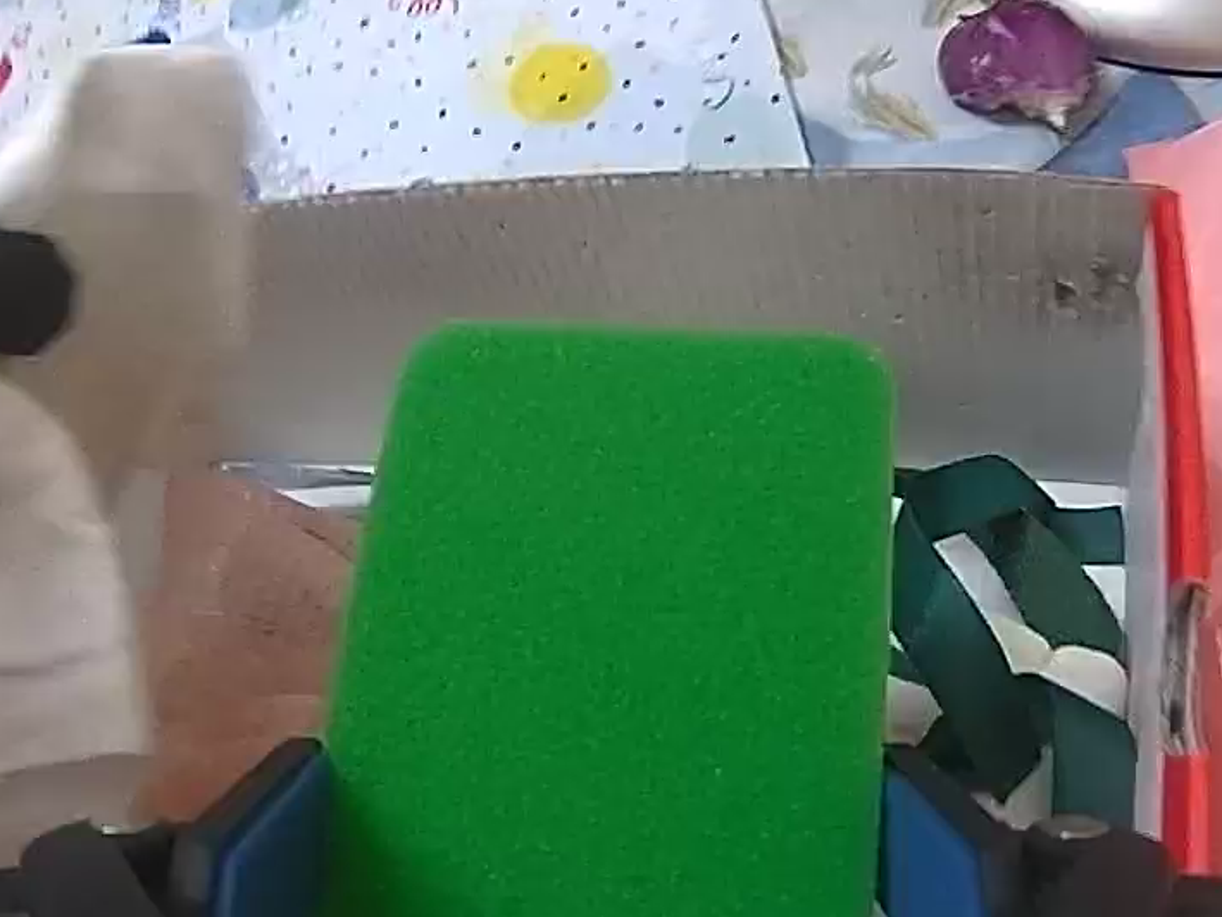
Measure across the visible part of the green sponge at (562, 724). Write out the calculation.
Actual size ≈ 6.1 cm
Opposite edges: (328, 710), (882, 745)
Size in pixels = √((882 − 328)² + (745 − 710)²) = 555 px
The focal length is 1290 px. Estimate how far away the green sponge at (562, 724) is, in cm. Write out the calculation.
Distance from the camera = focal length × actual size / size in pixels = 1290 × 6.1 / 555 = 14.2 cm
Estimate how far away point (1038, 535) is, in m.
0.285
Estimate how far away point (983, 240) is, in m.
0.246
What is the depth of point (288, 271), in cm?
29.8
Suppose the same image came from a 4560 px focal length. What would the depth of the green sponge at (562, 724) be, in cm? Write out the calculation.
Distance from the camera = focal length × actual size / size in pixels = 4560 × 6.1 / 555 = 50.1 cm
